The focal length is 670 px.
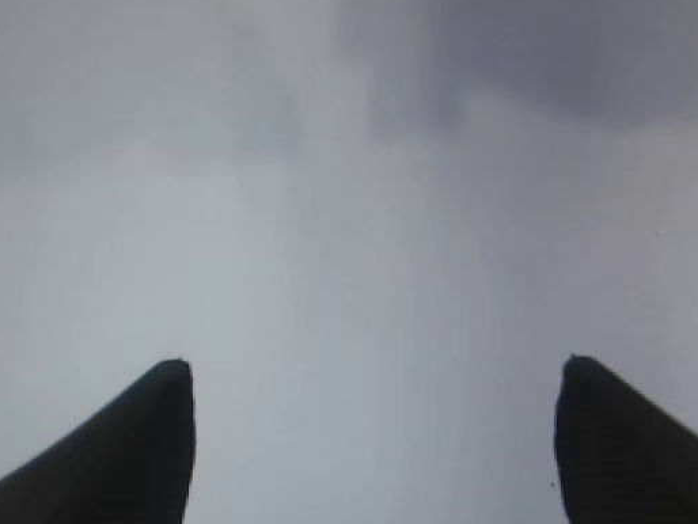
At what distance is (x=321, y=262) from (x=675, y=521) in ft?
0.52

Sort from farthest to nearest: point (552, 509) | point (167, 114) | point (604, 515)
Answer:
point (552, 509) > point (167, 114) > point (604, 515)

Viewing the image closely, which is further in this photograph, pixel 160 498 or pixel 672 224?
pixel 672 224

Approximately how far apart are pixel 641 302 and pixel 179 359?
16.2cm

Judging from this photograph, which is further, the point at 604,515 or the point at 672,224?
the point at 672,224

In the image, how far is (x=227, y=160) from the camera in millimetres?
216

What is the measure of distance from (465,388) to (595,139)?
3.83 inches

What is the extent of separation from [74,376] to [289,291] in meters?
0.08

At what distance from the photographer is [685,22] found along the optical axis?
207 millimetres

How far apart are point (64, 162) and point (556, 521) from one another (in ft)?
0.71

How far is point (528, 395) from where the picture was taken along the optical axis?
0.24 metres

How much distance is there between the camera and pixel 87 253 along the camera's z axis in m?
0.22

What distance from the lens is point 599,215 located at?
224 mm

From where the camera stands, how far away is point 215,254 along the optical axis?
0.23m

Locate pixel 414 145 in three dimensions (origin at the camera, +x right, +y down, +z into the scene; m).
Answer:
(0.022, -0.038, 0.216)

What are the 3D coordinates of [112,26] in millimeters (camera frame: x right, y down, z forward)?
(-73, -72, 204)

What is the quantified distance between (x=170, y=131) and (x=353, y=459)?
13.3 centimetres

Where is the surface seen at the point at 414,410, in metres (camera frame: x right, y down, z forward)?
(0.024, 0.053, 0.243)

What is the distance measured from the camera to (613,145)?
21.8cm

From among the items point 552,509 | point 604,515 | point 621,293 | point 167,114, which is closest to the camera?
point 604,515

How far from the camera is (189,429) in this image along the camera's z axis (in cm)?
11.8

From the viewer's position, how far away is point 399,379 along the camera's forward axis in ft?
0.79

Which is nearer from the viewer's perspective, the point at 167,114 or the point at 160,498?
the point at 160,498
